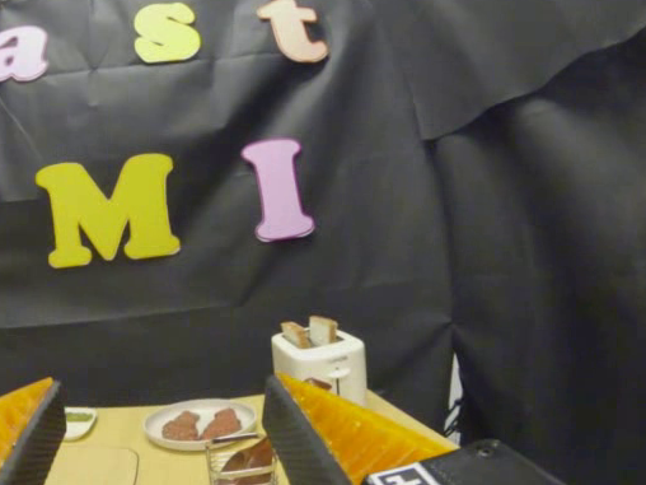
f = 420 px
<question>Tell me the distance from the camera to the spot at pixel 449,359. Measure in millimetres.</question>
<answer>1158 mm</answer>
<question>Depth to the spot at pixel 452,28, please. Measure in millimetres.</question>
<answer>968 mm</answer>
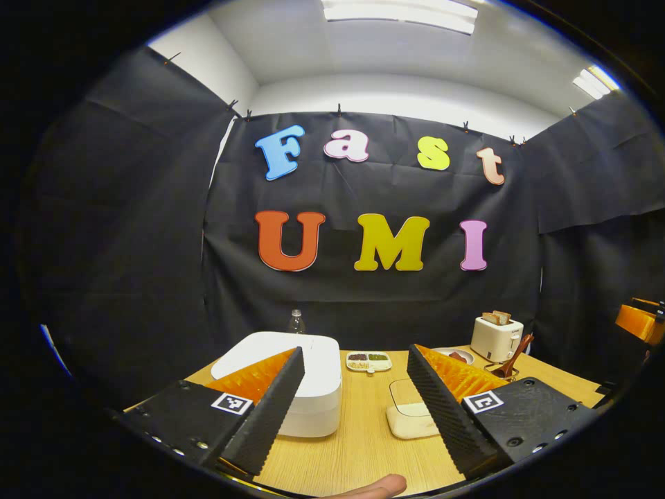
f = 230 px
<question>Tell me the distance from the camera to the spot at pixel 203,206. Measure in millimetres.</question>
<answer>886 mm</answer>
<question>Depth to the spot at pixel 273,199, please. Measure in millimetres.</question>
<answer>954 mm</answer>
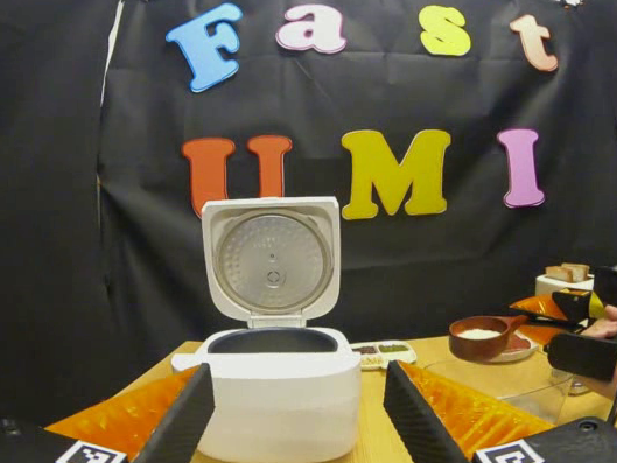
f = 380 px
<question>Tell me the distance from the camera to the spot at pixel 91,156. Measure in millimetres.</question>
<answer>910 mm</answer>
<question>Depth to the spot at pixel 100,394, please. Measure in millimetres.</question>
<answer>859 mm</answer>
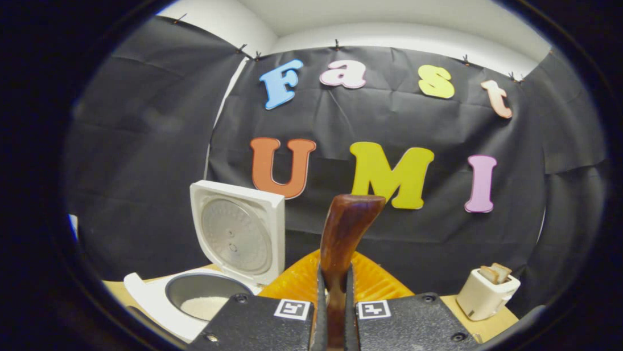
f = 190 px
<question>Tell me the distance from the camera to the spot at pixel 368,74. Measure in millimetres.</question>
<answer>767 mm</answer>
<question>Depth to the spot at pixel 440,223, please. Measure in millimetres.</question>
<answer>621 mm</answer>
